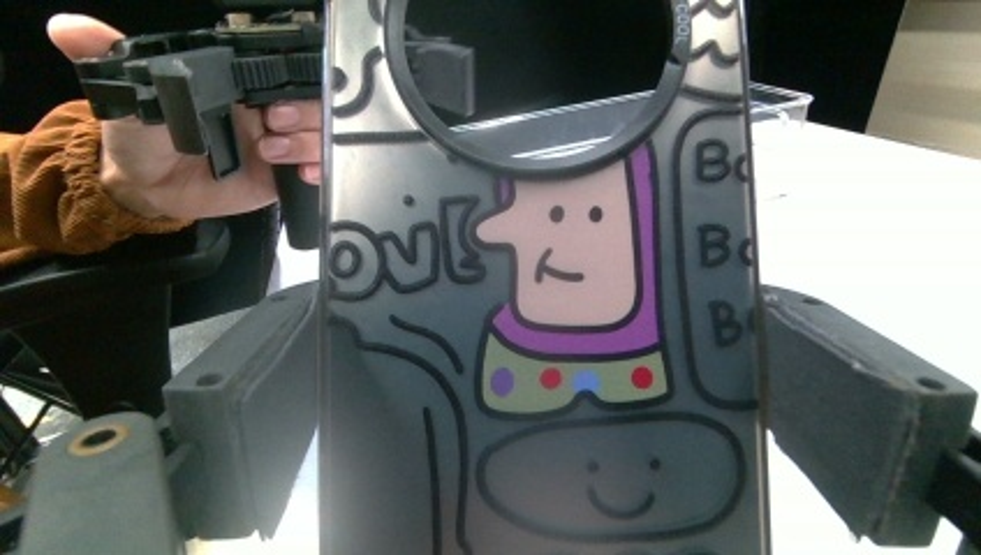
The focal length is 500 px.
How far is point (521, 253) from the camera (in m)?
0.08
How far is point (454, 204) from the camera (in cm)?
7.8
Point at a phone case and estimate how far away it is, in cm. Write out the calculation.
Location: (542, 428)
Endpoints: (322, 277), (755, 277)
Size in pixels = 755 − 322 = 433 px
Physical size ≈ 6.6 cm
Depth = focal length × physical size / size in pixels = 500 × 6.6 / 433 = 7.6 cm
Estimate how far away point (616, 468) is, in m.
0.07
